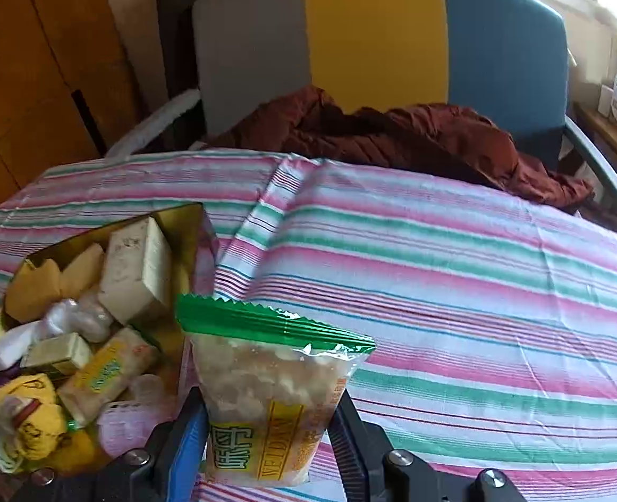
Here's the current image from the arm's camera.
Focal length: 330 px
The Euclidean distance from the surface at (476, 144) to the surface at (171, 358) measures 52.7 centimetres.
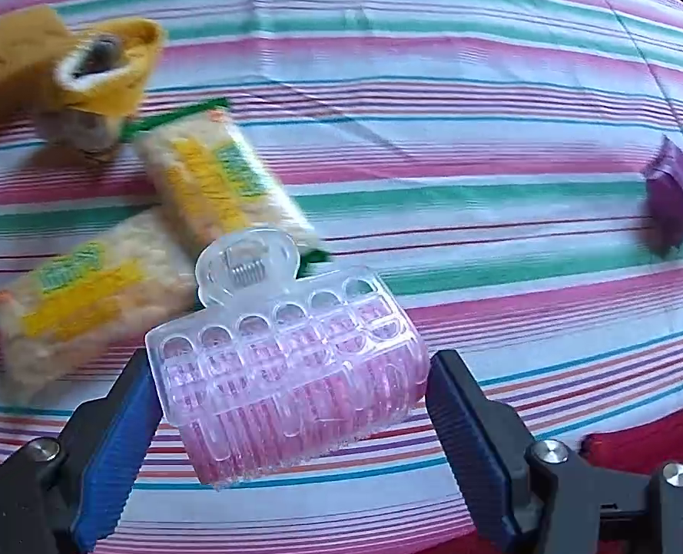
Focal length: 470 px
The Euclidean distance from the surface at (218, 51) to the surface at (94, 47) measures 9.5 centimetres.
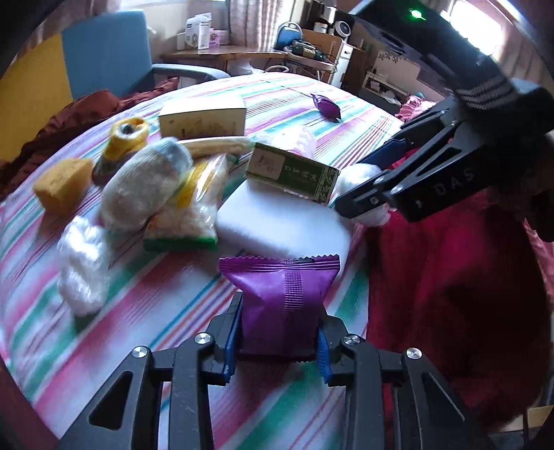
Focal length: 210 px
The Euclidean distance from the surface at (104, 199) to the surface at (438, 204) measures 19.6 centimetres.
